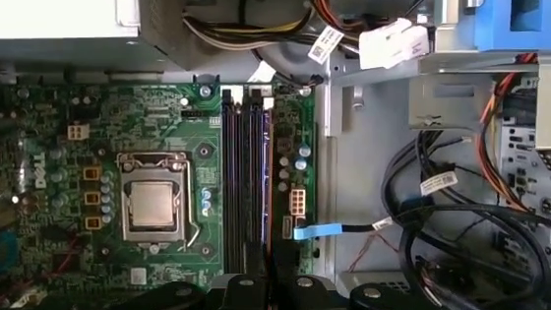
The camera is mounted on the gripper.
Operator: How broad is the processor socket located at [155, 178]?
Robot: 49mm
